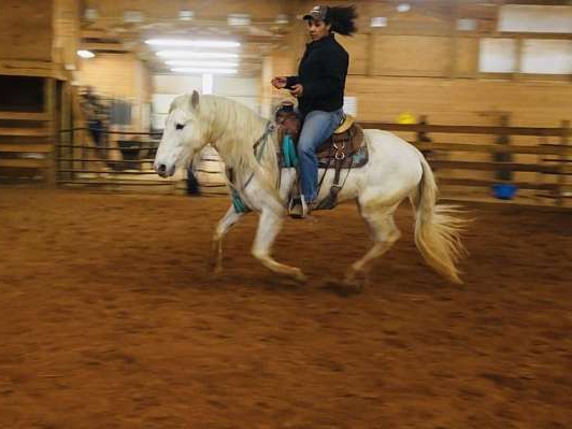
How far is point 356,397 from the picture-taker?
3.52 metres

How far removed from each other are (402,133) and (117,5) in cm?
762

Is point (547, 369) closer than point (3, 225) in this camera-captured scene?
Yes

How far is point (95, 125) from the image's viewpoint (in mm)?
18411

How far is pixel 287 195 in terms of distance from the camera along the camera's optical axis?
5.76 metres

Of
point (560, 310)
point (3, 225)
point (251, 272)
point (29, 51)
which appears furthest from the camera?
point (29, 51)

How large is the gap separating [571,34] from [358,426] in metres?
15.8

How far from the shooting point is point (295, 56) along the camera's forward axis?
15.8 meters

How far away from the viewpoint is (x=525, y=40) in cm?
1654

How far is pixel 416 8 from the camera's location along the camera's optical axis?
646 inches

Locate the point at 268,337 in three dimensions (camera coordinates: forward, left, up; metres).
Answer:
(4.46, 0.12, -0.81)

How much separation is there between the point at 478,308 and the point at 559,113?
12374mm

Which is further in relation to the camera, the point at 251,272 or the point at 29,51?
the point at 29,51

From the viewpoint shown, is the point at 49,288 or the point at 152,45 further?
the point at 152,45

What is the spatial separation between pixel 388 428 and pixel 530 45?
605 inches

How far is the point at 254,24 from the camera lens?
16770mm

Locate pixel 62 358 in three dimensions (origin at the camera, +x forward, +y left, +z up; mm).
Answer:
(3915, 1301, -840)

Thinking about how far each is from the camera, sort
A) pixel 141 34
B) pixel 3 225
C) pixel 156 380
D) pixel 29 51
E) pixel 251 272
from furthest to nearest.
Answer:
pixel 141 34, pixel 29 51, pixel 3 225, pixel 251 272, pixel 156 380

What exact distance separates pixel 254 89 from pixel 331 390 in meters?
33.5

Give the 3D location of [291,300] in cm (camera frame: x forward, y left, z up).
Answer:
(546, -5, -70)

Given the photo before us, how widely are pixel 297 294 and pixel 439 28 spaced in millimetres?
12526

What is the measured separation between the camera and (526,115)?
16.3m

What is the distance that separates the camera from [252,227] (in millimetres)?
9220
